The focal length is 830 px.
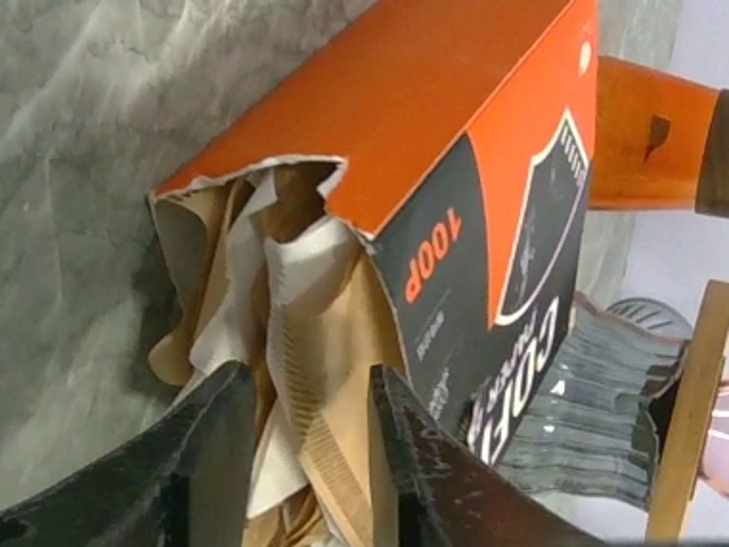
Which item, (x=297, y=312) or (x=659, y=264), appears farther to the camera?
(x=659, y=264)

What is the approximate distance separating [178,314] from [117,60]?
5.8 centimetres

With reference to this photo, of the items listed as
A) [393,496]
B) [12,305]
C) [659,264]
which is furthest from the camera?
[659,264]

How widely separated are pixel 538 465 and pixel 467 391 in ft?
0.517

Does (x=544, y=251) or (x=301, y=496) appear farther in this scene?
(x=544, y=251)

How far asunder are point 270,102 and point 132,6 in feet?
0.142

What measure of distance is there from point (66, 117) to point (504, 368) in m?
0.137

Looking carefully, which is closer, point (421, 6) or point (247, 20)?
point (247, 20)

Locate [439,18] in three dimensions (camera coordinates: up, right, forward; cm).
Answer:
(6.6, 1.9, 21.4)

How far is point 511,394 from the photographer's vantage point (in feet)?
0.824

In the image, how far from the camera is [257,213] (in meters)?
0.151

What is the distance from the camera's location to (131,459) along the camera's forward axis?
3.73 inches

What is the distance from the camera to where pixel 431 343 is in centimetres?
16.6

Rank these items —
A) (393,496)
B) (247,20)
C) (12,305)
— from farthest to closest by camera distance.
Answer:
(247,20), (12,305), (393,496)

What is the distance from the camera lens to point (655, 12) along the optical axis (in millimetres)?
668

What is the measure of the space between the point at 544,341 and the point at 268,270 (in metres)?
0.150

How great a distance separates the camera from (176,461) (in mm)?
94

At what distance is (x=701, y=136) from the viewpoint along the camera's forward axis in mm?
433

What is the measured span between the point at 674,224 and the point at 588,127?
666 mm

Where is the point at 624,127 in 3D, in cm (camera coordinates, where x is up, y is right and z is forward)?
(7.9, 14.0, 44.8)

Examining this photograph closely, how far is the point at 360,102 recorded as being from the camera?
0.176 meters

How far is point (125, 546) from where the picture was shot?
0.225 feet

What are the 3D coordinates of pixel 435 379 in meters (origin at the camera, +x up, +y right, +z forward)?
(-0.022, 0.014, 0.171)
